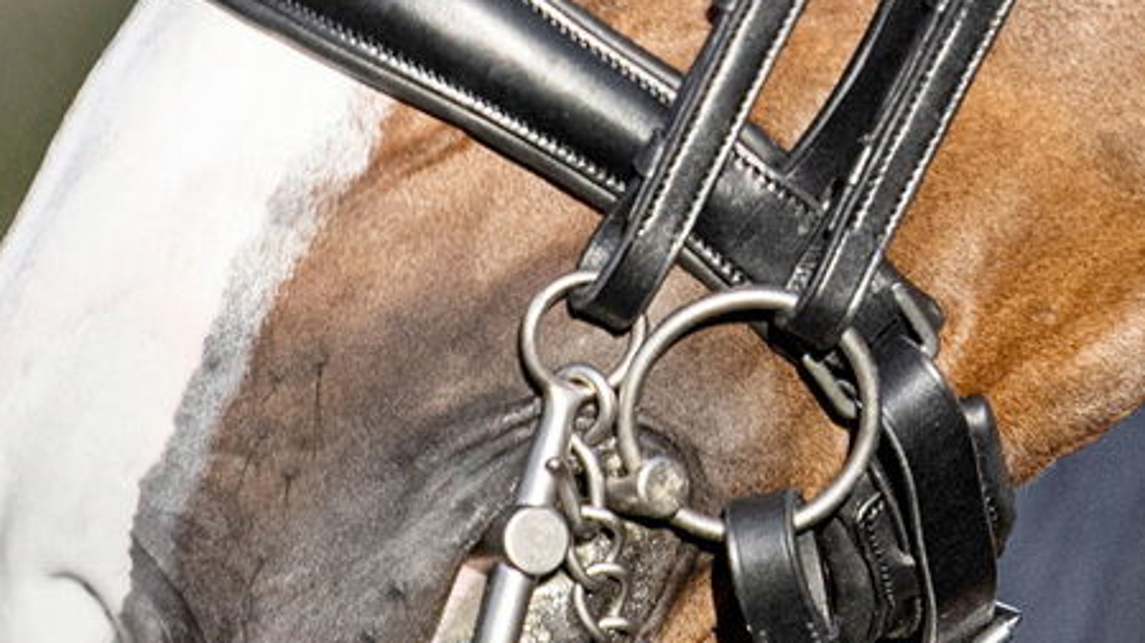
**Please determine how far apart point [932, 327] and the silver metal ring at [748, 312] are. I need it in centimeters. Reply in plain English.**
Approximately 4.7 cm.

**Please determine how far apart point [819, 223] and point [649, 177] are. I need it in centimeters. Reply in plain English.**
Approximately 4.2 cm.

**I'd like the distance from the camera to the silver metal ring at [748, 312]. I need it in centimeters. Reply in plain English.**
84.0 cm or so.

**Depth reading at point [649, 177] in centimeters? Reply in plain English.**
83.1 cm, roughly.

